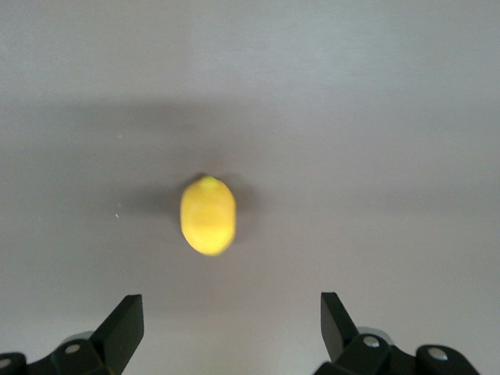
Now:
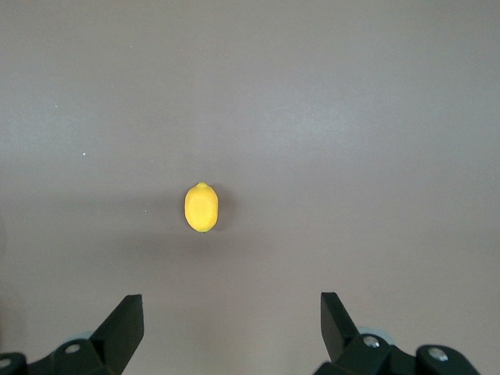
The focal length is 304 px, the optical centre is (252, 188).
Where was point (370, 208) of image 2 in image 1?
[466, 217]
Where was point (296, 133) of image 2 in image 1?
[368, 96]
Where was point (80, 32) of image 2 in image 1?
out of view
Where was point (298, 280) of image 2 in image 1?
hidden
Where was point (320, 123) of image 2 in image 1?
[412, 78]
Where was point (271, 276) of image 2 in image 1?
[307, 306]
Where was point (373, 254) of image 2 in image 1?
[457, 277]
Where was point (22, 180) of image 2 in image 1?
out of view
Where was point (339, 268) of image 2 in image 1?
[404, 295]
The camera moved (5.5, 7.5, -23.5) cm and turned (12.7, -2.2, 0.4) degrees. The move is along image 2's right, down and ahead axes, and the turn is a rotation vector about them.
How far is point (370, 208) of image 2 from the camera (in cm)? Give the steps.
Same point in image 1: (466, 217)
Lens distortion: small
With the camera's turn undone = (466, 217) rotated by (-12.7, 2.2, -0.4) degrees = (495, 288)
Shift in x = 495 − 370 = 125 px
Pixels from centre = 495 − 252 = 243 px
Depth = (focal length × move right − pixels from centre × move ahead) ÷ shift = (304 × 5.5 − 243 × (-23.5)) ÷ 125 = (1672 − (-5710.5)) ÷ 125 = 7382.5 ÷ 125 = 59.1 cm
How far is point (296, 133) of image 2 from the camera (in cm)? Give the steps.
Same point in image 1: (368, 96)
Lens distortion: small
With the camera's turn undone = (368, 96) rotated by (-12.7, 2.2, -0.4) degrees = (376, 164)
Shift in x = 376 − 296 = 80 px
Pixels from centre = 376 − 252 = 124 px
Depth = (focal length × move right − pixels from centre × move ahead) ÷ shift = (304 × 5.5 − 124 × (-23.5)) ÷ 80 = (1672 − (-2914)) ÷ 80 = 4586 ÷ 80 = 57.3 cm
